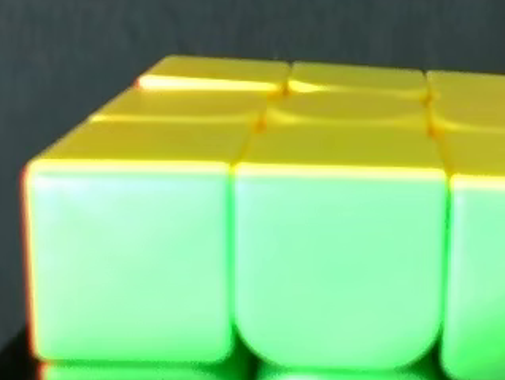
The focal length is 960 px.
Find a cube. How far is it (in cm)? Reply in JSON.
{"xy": [127, 199], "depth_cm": 8.5}
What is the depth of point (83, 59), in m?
0.31
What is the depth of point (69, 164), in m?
0.09
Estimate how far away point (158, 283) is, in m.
0.09
